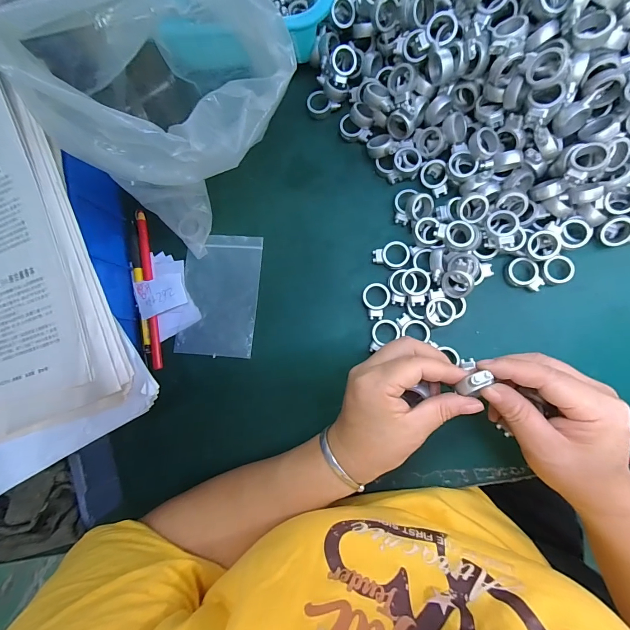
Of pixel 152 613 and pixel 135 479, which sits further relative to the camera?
pixel 135 479

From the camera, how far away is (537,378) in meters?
0.220

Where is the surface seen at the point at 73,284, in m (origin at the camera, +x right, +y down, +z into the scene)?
(-0.166, -0.021, 0.228)

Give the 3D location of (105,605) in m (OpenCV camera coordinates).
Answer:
(-0.109, 0.150, 0.172)

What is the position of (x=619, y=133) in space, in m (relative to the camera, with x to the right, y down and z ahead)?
(0.249, -0.148, 0.271)

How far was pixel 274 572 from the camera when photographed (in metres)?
0.183

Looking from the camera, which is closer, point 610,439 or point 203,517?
point 610,439

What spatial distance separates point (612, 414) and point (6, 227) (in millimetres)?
423

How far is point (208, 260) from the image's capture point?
34.3 cm

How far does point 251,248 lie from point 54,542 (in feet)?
1.009

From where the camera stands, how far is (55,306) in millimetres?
235

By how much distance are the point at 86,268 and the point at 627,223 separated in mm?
441

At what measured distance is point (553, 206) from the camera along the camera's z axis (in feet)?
0.951

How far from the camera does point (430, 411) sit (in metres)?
0.235

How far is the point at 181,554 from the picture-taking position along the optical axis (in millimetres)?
225

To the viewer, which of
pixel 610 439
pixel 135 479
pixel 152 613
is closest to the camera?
pixel 152 613

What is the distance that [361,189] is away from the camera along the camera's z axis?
33.8cm

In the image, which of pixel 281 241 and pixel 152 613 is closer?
pixel 152 613

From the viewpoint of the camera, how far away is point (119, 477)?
334 mm

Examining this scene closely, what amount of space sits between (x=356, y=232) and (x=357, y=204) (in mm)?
31

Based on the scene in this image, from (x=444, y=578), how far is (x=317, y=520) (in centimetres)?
8.4

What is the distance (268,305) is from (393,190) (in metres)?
0.171

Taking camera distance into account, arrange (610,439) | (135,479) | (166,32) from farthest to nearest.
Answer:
1. (135,479)
2. (166,32)
3. (610,439)
